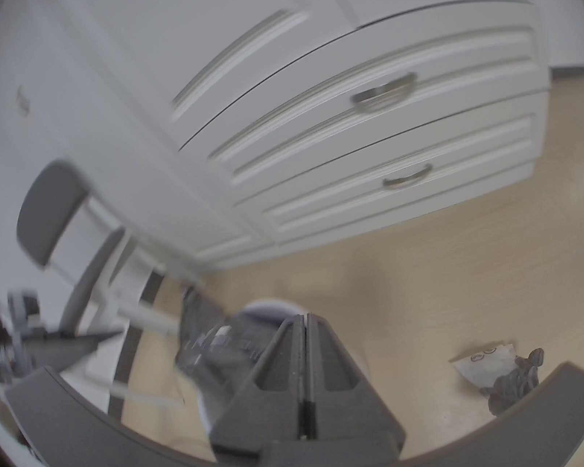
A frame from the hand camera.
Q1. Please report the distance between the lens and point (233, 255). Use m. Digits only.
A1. 0.688

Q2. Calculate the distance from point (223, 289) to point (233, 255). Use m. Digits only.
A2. 0.153

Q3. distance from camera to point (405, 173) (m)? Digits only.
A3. 0.336

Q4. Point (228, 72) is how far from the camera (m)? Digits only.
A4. 0.225

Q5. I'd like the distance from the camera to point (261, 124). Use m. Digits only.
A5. 0.294

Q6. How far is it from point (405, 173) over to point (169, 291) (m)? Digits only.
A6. 1.239

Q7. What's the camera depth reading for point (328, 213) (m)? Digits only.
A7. 0.457

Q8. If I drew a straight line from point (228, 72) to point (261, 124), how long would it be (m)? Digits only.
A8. 0.103

